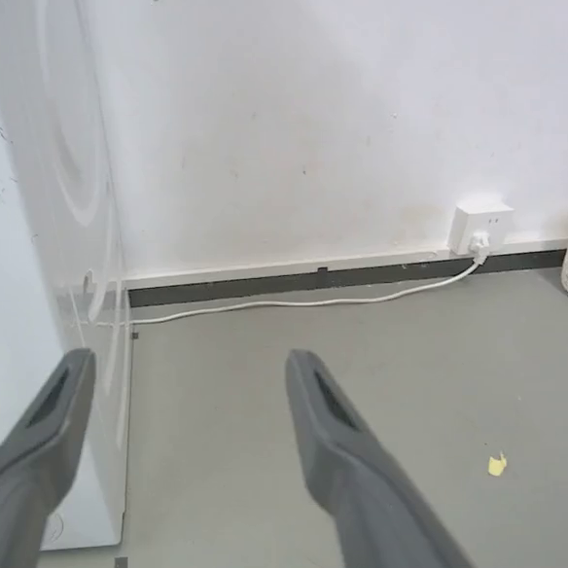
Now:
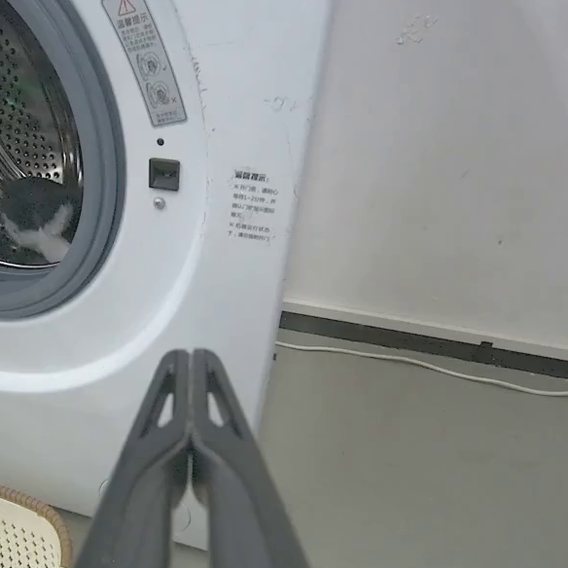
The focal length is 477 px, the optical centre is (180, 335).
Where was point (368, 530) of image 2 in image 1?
[252, 472]
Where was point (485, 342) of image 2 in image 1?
[321, 268]
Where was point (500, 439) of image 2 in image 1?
[353, 350]
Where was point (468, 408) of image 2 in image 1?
[320, 331]
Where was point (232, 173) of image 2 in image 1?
out of view
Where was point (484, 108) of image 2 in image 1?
[250, 47]
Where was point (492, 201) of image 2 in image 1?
[285, 135]
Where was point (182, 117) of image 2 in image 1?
out of view
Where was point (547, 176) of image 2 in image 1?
[324, 100]
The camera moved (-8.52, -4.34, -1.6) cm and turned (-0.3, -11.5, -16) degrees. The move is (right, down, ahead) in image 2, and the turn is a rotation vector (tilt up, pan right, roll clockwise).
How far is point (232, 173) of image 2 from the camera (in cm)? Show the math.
In image 1: out of view, so can't triangulate
Estimated depth ~ 31.1 cm
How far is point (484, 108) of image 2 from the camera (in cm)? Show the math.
In image 1: (250, 47)
Lens distortion: too large to triangulate
Estimated depth ~ 69.4 cm
